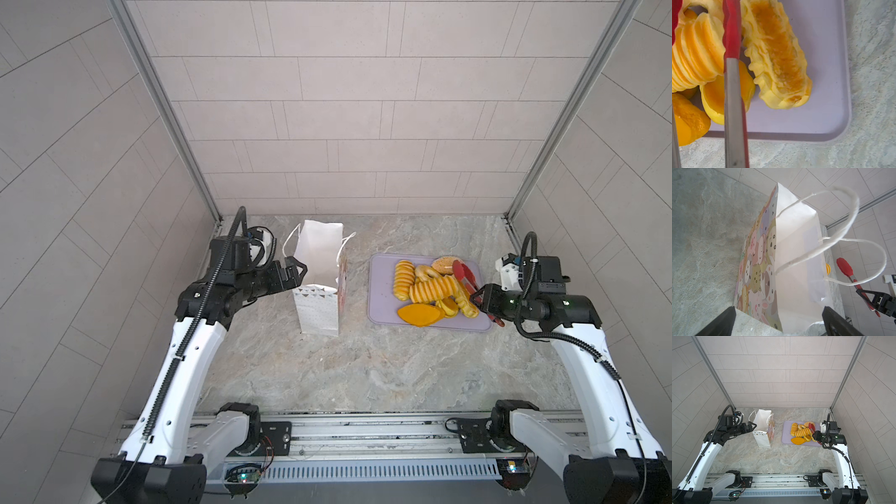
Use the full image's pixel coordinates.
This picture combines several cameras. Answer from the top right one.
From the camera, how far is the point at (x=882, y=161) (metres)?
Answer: 0.281
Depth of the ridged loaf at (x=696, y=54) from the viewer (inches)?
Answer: 7.5
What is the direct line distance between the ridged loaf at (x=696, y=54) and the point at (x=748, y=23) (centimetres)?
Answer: 7.9
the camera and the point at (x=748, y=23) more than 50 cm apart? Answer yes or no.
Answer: no
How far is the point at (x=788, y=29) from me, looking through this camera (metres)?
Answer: 0.266
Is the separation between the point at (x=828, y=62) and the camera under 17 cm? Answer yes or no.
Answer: no
